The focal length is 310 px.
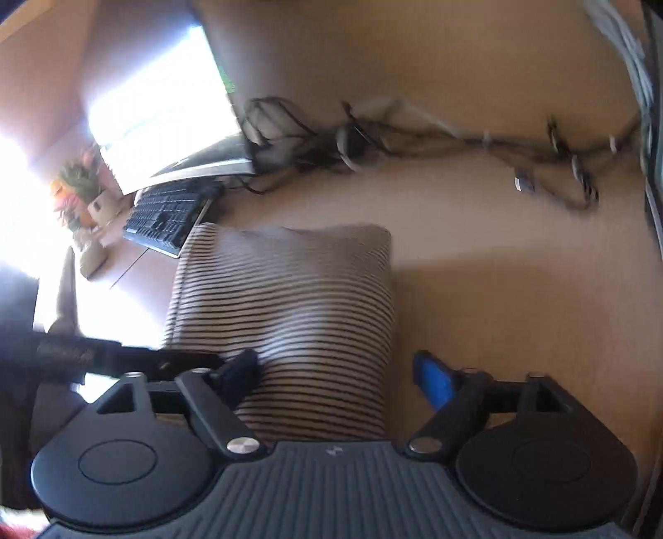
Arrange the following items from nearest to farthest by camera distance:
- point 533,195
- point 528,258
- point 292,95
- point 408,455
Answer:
point 408,455
point 528,258
point 533,195
point 292,95

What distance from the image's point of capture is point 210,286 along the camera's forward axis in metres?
0.166

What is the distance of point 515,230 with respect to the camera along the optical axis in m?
0.223

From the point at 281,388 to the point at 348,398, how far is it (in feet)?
0.091

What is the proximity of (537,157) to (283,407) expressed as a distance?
0.343 m

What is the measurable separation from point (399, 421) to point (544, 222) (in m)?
0.201

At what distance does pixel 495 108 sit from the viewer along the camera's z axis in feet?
0.944

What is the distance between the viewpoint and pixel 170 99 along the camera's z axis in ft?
1.003

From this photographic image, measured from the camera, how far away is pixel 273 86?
46.5cm

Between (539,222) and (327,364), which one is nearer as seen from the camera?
(327,364)

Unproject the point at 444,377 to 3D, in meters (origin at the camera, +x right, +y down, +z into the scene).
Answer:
(0.037, 0.034, 0.094)

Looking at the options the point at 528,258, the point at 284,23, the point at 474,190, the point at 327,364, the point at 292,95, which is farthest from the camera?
the point at 292,95

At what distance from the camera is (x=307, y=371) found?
11.8 cm

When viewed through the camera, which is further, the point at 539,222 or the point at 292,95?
the point at 292,95

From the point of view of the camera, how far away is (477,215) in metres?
0.252

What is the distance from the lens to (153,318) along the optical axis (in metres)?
0.340

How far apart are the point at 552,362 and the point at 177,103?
1.470 ft

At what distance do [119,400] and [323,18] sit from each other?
1.534 ft

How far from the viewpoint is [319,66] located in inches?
15.24

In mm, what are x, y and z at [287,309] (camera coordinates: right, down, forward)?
(-21, 15, 141)

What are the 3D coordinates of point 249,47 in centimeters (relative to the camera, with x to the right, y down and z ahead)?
(-14.9, -40.7, 41.9)

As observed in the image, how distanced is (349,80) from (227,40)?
28.2cm

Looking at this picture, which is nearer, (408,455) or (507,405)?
(408,455)
